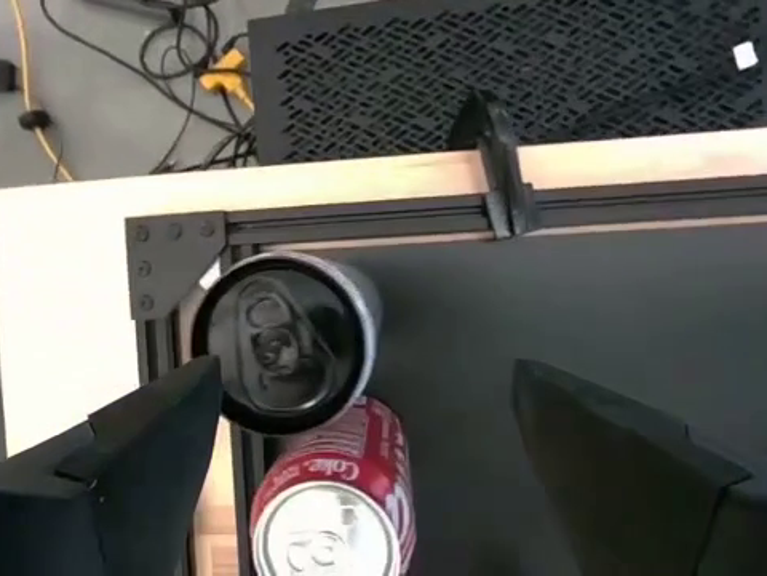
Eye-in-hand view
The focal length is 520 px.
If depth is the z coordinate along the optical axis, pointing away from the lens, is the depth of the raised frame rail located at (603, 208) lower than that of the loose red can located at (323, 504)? No
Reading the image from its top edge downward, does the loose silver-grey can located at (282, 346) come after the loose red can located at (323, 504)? No
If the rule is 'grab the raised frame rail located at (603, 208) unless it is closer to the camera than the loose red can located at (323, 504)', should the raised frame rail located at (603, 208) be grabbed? Yes
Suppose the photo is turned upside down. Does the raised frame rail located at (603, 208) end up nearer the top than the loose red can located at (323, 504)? No
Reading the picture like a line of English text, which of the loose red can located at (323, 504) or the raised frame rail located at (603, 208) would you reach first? The loose red can
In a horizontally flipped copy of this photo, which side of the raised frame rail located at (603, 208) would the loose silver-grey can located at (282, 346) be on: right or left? Right
